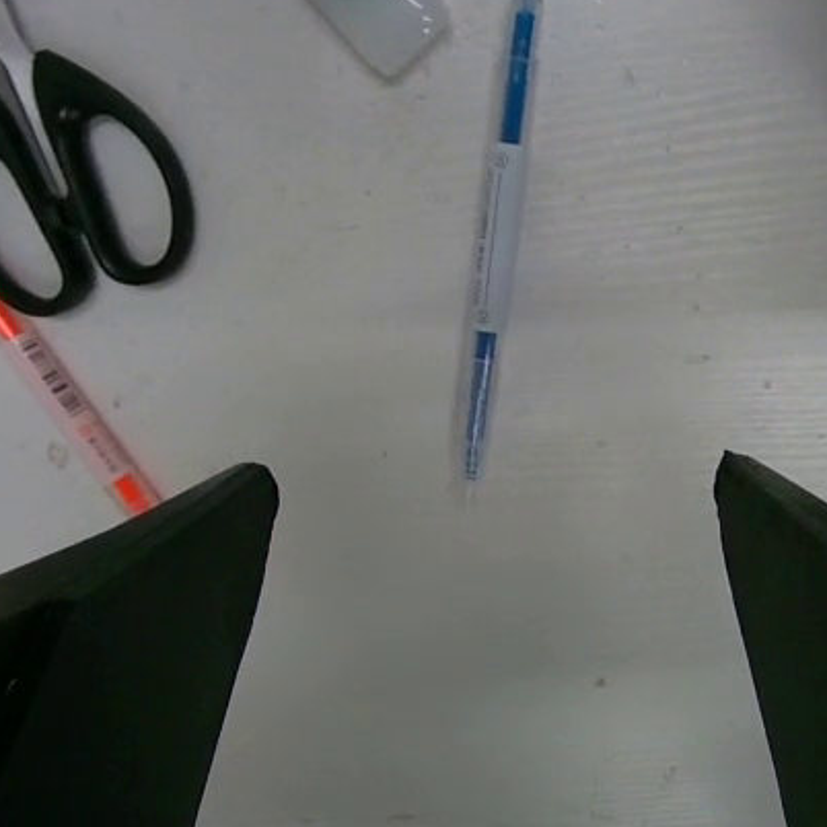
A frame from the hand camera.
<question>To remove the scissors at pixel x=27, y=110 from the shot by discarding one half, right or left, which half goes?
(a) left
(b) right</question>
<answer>a</answer>
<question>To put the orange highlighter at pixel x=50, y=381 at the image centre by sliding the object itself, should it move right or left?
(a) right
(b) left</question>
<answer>a</answer>
